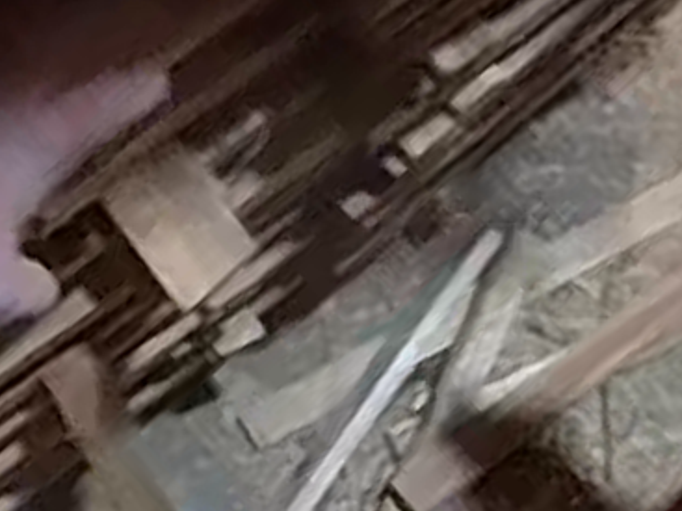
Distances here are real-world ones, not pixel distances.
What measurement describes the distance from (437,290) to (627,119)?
0.905ft

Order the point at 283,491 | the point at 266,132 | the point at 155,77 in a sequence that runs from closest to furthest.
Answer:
the point at 155,77, the point at 266,132, the point at 283,491

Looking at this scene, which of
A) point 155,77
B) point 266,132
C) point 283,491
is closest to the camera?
point 155,77

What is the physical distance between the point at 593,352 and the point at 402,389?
18.0 centimetres

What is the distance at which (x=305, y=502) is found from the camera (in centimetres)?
128.6

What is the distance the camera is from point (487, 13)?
0.875 metres

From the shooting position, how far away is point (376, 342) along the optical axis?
4.410 ft

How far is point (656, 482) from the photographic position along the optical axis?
4.310ft

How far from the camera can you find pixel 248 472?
1324 millimetres

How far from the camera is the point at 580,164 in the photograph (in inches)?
55.84

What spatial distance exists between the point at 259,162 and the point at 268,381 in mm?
536

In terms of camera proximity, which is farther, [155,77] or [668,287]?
[668,287]

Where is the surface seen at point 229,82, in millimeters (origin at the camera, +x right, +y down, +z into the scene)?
(-56, -87, 721)

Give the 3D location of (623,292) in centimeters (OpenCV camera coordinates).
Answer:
(26.5, 3.5, 137.8)

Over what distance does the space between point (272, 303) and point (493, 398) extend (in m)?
0.248

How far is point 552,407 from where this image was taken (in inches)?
52.48

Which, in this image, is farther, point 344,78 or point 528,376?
point 528,376

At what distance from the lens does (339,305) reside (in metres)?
1.370

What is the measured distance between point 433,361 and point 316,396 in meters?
0.114

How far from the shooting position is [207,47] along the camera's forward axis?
2.114 feet

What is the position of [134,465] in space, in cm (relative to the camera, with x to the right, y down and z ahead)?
(-19.1, 19.5, 132.3)

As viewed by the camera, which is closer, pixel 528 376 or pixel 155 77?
pixel 155 77

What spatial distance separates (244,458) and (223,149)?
59.1cm
